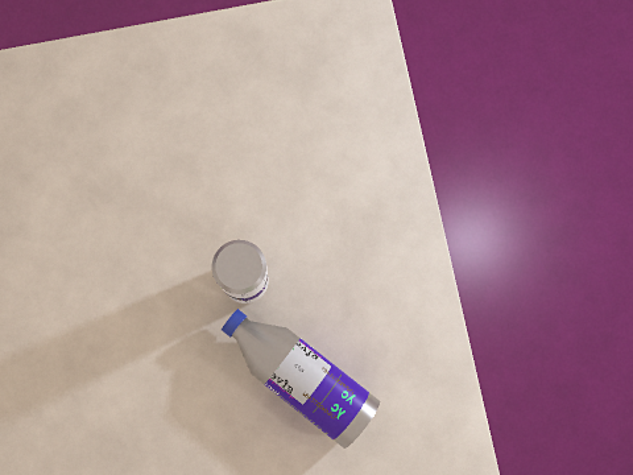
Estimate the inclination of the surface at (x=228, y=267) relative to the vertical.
90 deg

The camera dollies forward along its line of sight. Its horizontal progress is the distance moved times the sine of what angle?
10 deg

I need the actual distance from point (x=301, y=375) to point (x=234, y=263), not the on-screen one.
5.7 inches

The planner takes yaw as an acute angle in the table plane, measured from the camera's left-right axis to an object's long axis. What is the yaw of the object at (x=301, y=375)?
38 deg

